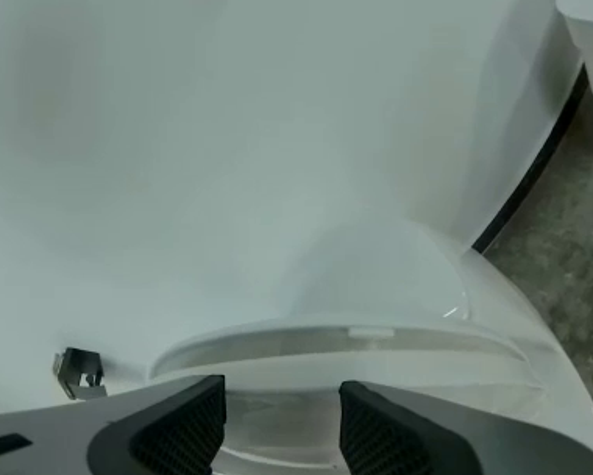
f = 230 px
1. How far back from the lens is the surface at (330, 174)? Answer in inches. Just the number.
16.0
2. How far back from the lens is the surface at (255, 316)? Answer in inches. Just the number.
22.0
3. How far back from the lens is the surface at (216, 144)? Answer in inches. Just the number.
13.1
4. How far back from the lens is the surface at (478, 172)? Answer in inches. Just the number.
18.8
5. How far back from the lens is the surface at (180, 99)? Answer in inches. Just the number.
11.3
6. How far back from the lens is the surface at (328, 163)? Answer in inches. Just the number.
15.5
